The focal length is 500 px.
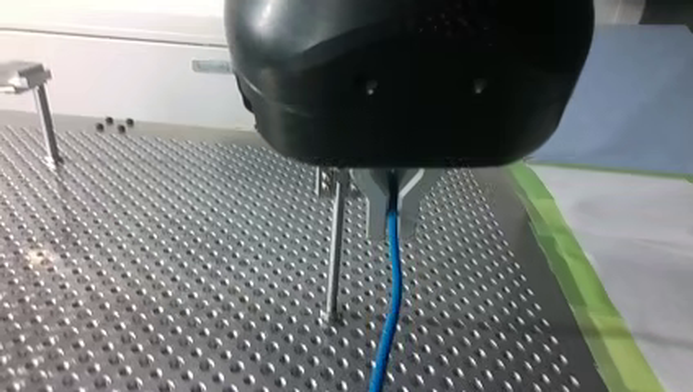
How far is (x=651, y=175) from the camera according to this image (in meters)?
0.729

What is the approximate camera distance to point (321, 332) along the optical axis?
36.8 centimetres

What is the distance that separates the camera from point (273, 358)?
0.342m

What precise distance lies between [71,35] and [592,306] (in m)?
1.170

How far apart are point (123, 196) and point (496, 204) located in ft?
1.358

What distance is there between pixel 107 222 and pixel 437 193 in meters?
0.360

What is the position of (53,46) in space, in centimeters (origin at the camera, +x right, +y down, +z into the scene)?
(-66.9, -37.0, 111.3)

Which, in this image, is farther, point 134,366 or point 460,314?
point 460,314

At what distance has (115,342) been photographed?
344mm

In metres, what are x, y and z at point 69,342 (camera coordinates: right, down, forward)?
(-0.193, 0.089, 0.341)

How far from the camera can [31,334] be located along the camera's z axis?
0.344 m

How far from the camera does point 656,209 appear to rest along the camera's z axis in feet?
2.053

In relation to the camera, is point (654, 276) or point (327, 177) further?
point (654, 276)

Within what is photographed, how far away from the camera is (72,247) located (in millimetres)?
438

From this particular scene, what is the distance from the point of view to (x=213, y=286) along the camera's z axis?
1.335ft

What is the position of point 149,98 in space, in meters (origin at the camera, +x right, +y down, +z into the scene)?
(-0.475, -0.265, 1.169)

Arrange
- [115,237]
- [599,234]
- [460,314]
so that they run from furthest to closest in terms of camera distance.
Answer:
[599,234] > [115,237] > [460,314]

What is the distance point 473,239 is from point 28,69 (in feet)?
1.593

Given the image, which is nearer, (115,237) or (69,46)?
(115,237)

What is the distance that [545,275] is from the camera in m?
0.460

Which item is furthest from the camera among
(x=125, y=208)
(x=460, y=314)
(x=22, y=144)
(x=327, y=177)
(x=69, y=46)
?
(x=69, y=46)

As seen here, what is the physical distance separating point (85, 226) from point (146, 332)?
0.174 metres

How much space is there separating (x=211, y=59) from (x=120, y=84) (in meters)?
0.224
